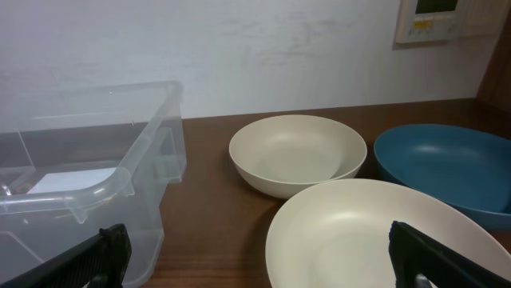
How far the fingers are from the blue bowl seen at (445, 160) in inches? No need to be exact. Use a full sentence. The blue bowl seen at (445, 160) sits 17in from the gripper's fingertips.
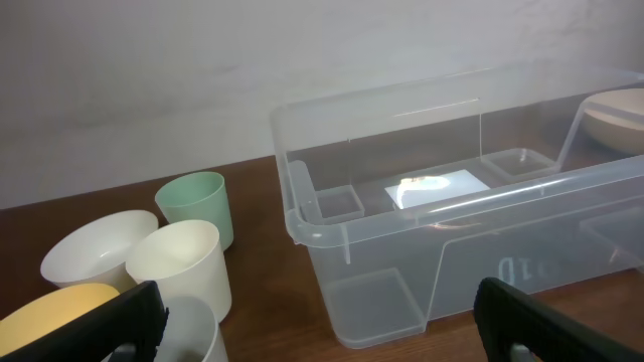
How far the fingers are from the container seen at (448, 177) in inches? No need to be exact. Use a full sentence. The container seen at (448, 177) sits 16in from the gripper's fingertips.
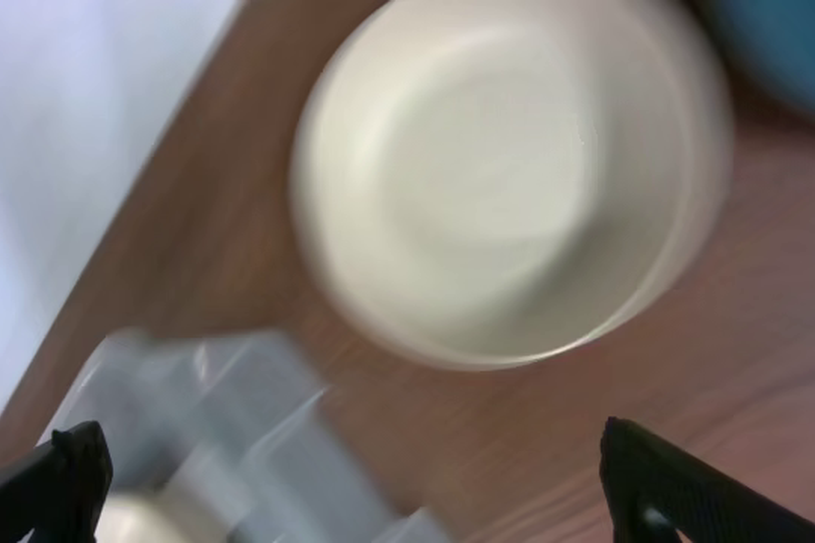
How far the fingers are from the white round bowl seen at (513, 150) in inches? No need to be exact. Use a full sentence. The white round bowl seen at (513, 150) sits 9in from the gripper's fingertips.
